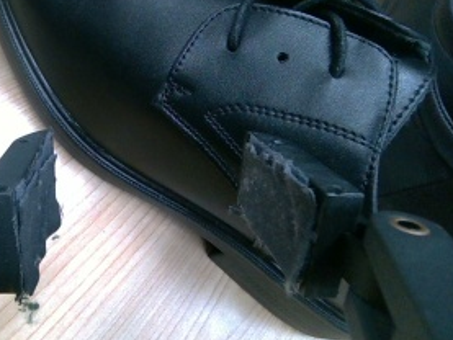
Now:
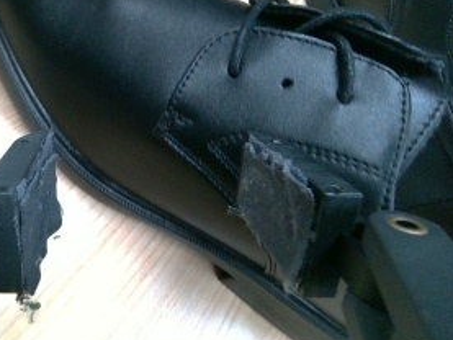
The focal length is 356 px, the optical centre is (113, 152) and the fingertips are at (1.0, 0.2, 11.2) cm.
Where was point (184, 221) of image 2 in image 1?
[178, 194]
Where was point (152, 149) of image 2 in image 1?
[151, 121]
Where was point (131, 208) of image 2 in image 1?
[127, 181]
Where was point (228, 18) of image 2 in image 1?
out of view
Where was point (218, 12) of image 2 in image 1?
out of view
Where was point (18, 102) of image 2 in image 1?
[21, 74]
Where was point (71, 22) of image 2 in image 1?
out of view
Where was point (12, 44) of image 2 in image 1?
[16, 17]
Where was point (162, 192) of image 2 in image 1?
[158, 163]
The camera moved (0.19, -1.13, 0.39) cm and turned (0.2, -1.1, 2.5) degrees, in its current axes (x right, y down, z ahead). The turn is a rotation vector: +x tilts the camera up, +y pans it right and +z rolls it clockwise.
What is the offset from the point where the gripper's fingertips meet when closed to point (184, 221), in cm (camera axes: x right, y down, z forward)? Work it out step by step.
In image 1: (178, 194)
Lens distortion: small
Without the rotation = (178, 194) rotated by (-0.2, 1.1, -2.5) degrees = (187, 192)
Disparity in y = 192 − 221 = -29 px
Pixels from centre = 192 − 152 = 40 px
Depth = (focal length × move down − pixels from centre × move ahead) ÷ disparity = (356 × (-1.13) − 40 × 0.39) ÷ (-29) = (-402.28 − 15.6) ÷ (-29) = -417.88 ÷ (-29) = 14.4 cm
Right of the camera = (x − centre x) × depth ÷ focal length = (184 − 113) × 14.4 ÷ 356 = 2.9 cm
Down from the camera = (y − centre y) × depth ÷ focal length = (221 − 152) × 14.4 ÷ 356 = 2.8 cm
Offset = (right, down, depth) − fingertips = (2.9, 2.8, 14.4) − (1.0, 0.2, 11.2) = (1.9, 2.6, 3.2) cm
Between the fingers? no
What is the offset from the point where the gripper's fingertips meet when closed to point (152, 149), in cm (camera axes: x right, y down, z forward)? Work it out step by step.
In image 1: (151, 121)
Lens distortion: small
Without the rotation = (151, 121) rotated by (-0.2, 1.1, -2.5) degrees = (157, 120)
Disparity in y = 120 − 149 = -29 px
Pixels from centre = 120 − 152 = -32 px
Depth = (focal length × move down − pixels from centre × move ahead) ÷ disparity = (356 × (-1.13) − (-32) × 0.39) ÷ (-29) = (-402.28 − (-12.48)) ÷ (-29) = -389.8 ÷ (-29) = 13.4 cm
Right of the camera = (x − centre x) × depth ÷ focal length = (152 − 113) × 13.4 ÷ 356 = 1.5 cm
Down from the camera = (y − centre y) × depth ÷ focal length = (149 − 152) × 13.4 ÷ 356 = -0.1 cm
Offset = (right, down, depth) − fingertips = (1.5, -0.1, 13.4) − (1.0, 0.2, 11.2) = (0.5, -0.3, 2.2) cm
Between the fingers? no
